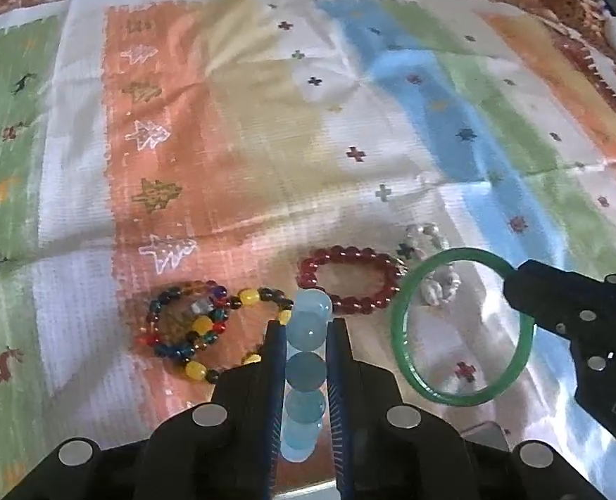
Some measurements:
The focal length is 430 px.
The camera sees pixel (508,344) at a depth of 324 mm.
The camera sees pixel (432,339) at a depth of 322 mm.
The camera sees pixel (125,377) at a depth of 257 mm.
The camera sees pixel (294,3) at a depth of 561 mm.
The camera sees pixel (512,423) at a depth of 280 mm.
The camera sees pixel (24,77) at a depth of 383 mm.
